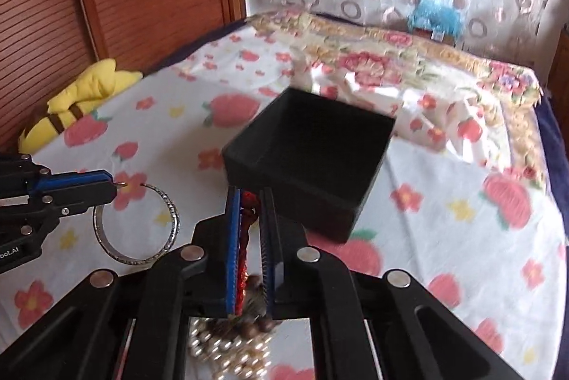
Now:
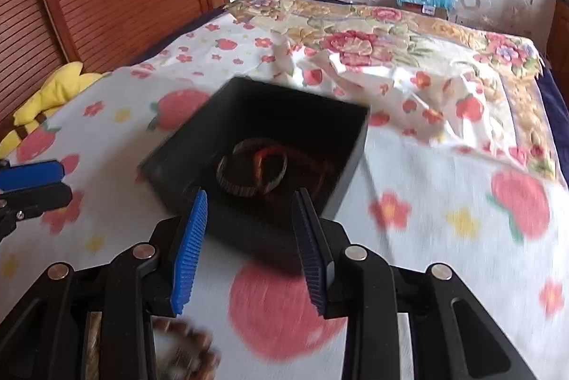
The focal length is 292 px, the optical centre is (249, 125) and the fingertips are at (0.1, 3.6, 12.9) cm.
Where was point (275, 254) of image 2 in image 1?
[329, 225]
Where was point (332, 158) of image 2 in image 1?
[364, 156]
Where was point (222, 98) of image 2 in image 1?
[279, 103]
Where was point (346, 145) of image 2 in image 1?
[379, 146]
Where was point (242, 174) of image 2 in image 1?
[292, 164]
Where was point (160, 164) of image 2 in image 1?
[236, 151]
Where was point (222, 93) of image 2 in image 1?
[279, 99]
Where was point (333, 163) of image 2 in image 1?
[365, 159]
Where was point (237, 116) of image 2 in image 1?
[285, 118]
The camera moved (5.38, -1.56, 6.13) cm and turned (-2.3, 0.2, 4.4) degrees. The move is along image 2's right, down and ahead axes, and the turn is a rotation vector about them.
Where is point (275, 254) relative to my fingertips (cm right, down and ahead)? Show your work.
Same point in image 1: (329, 225)
Lens distortion: too large to triangulate
Depth ≈ 15.7 cm
Right of the camera ≈ 1.5 cm
Down from the camera ≈ 7.5 cm
Offset = (right, down, depth) - fingertips = (1.5, 7.5, 15.7) - (0.1, 3.6, 12.9) = (1.4, 3.9, 2.8) cm
Would the fingertips close on that exact spot? no
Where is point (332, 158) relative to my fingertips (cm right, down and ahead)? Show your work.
Same point in image 1: (364, 156)
Lens distortion: too large to triangulate
Depth ≈ 23.5 cm
Right of the camera ≈ 6.9 cm
Down from the camera ≈ 2.8 cm
Offset = (right, down, depth) - fingertips = (6.9, 2.8, 23.5) - (0.1, 3.6, 12.9) = (6.8, -0.8, 10.6) cm
Would the fingertips close on that exact spot? no
